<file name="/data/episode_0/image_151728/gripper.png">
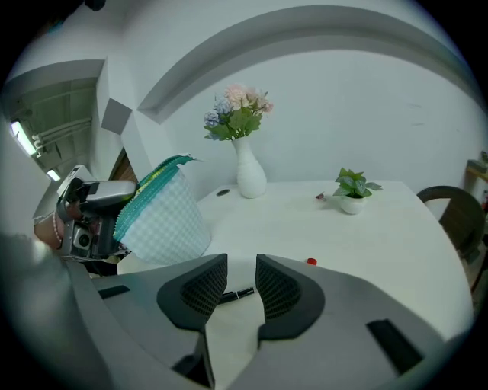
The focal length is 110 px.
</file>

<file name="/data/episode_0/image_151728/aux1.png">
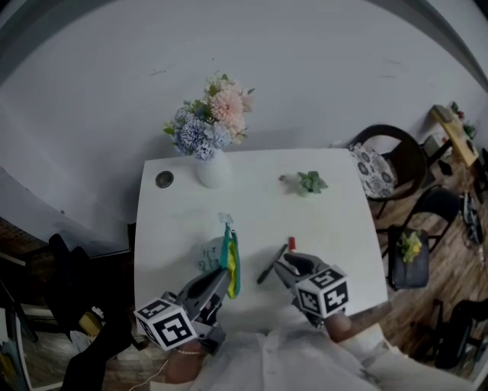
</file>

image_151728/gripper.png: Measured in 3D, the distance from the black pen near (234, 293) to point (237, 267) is 5.1 centimeters.
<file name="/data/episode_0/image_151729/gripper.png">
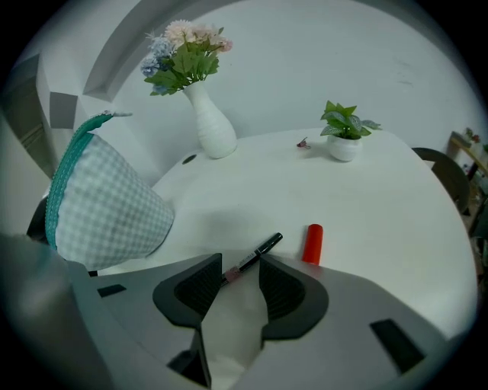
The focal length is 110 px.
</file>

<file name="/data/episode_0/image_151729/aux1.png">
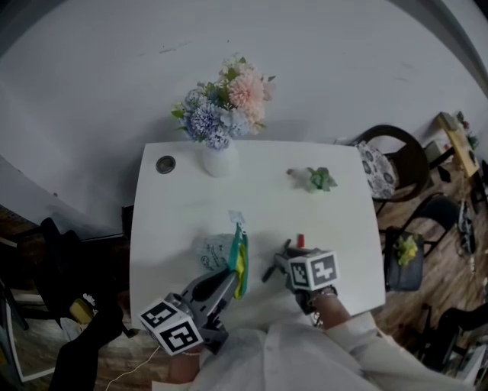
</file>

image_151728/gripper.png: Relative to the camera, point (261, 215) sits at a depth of 29.7 centimeters.
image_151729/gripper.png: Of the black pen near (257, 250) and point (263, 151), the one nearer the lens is the black pen near (257, 250).
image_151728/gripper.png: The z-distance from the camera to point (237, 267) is 18.2 centimeters.
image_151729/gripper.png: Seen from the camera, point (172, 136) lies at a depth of 54.5 centimeters.
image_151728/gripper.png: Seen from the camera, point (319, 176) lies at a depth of 52.5 centimeters.
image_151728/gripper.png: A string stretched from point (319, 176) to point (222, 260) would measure 62.3 centimeters.
